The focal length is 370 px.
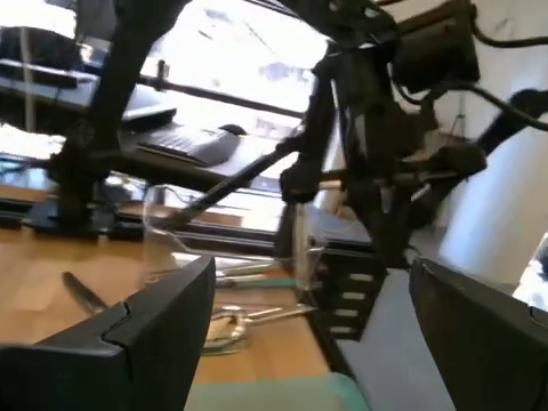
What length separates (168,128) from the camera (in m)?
1.113

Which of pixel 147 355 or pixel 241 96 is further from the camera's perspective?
pixel 241 96

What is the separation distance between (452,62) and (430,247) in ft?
11.205

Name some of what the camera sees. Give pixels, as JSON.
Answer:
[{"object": "clear container", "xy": [169, 238]}]

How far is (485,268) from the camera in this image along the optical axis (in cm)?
297.5

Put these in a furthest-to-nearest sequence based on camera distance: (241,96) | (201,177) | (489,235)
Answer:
(241,96) → (489,235) → (201,177)

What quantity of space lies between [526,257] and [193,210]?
3069 millimetres

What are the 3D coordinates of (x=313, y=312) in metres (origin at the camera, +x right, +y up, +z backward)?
(0.059, -0.160, -0.550)

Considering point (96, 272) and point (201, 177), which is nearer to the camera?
point (96, 272)

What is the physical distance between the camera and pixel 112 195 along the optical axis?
2.222ft

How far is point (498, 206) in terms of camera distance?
2.882 m

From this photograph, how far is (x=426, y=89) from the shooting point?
1.157 ft

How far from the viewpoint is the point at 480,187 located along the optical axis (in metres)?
3.060

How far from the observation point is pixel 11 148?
8.446 ft

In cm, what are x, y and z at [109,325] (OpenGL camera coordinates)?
(-2.9, -2.1, -6.4)

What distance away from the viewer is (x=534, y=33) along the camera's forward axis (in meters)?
2.627

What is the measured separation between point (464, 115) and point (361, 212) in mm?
3473

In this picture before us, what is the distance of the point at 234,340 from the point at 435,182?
293mm
